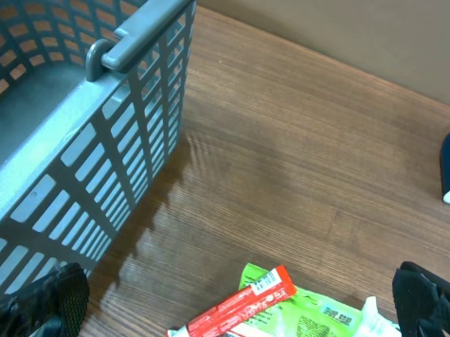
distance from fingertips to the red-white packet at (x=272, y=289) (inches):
10
